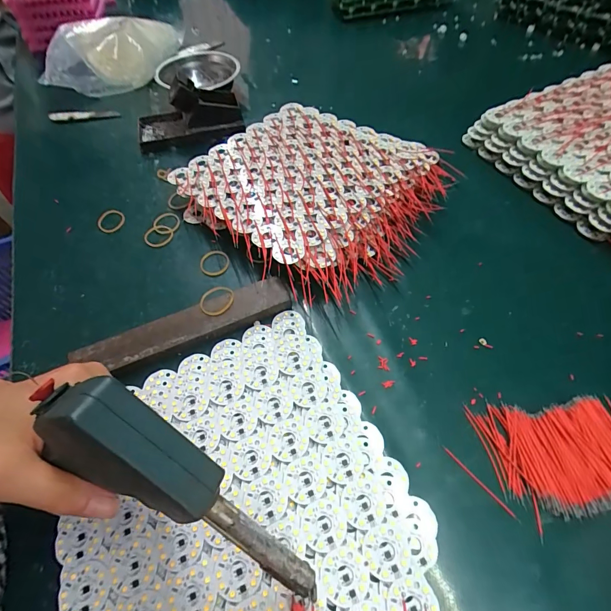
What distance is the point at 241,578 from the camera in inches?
9.07

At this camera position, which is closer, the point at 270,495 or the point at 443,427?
the point at 270,495

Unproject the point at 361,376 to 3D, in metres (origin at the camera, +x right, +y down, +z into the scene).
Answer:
(0.049, 0.062, 0.313)

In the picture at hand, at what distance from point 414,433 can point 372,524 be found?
7.5 centimetres

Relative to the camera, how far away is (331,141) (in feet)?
1.437

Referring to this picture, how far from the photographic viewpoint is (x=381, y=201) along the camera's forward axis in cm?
38.6

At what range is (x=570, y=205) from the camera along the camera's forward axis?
387 mm

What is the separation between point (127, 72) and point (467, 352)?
0.650 metres

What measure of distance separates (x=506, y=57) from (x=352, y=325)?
0.635 m

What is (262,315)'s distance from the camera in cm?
34.0

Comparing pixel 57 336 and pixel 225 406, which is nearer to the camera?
pixel 225 406

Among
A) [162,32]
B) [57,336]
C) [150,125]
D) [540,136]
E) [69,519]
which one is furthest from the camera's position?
[162,32]

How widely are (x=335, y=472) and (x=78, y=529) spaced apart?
0.595 feet

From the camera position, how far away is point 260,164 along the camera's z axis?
16.67 inches

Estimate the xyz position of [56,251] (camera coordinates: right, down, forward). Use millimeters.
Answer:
(-277, -60, 399)

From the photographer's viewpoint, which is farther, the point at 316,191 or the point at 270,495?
the point at 316,191

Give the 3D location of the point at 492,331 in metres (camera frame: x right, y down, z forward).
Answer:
(0.173, 0.024, 0.331)

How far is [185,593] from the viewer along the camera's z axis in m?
0.227

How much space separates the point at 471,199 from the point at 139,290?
38.8cm

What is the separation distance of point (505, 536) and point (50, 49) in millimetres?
807

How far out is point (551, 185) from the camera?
0.400m

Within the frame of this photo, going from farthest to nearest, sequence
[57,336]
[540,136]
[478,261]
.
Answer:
1. [540,136]
2. [478,261]
3. [57,336]

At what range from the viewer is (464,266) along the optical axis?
0.371 m
